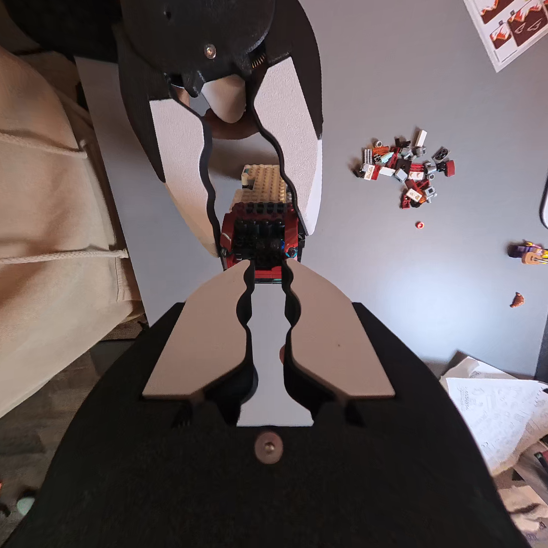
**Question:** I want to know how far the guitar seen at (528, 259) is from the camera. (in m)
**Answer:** About 0.301m.

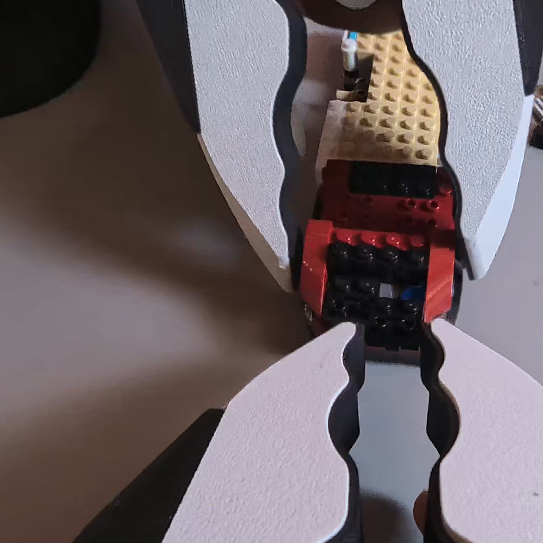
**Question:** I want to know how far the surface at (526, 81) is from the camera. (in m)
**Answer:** About 0.125m.

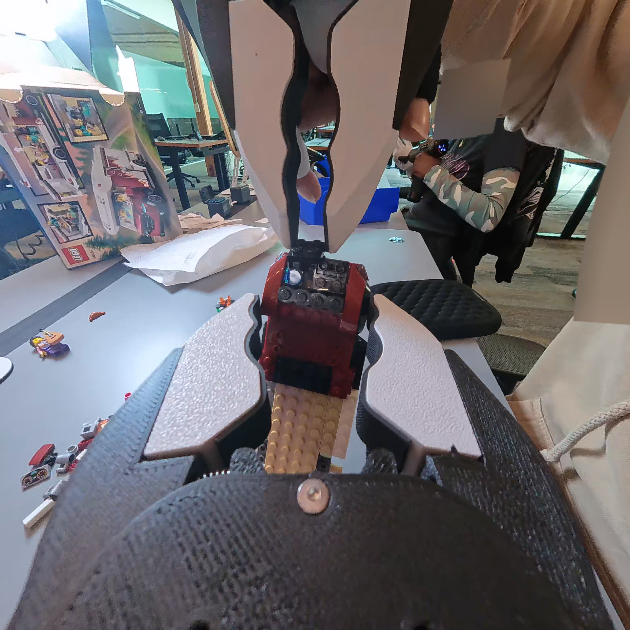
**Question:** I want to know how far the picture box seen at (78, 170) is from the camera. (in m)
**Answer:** About 0.441m.

